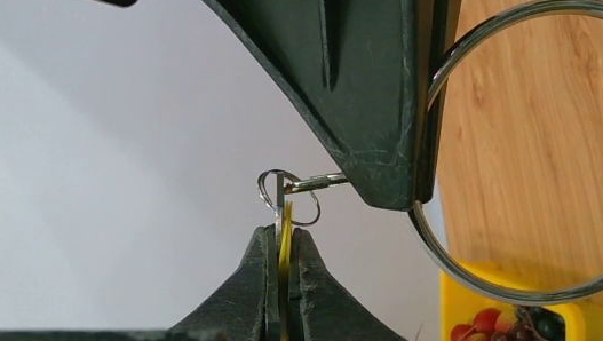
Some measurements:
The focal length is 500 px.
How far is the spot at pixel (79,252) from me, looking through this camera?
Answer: 0.714 meters
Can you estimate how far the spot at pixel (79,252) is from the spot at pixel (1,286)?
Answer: 0.115 meters
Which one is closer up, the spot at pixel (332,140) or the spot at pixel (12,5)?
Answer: the spot at pixel (332,140)
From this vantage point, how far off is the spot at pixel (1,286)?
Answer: 0.688 meters
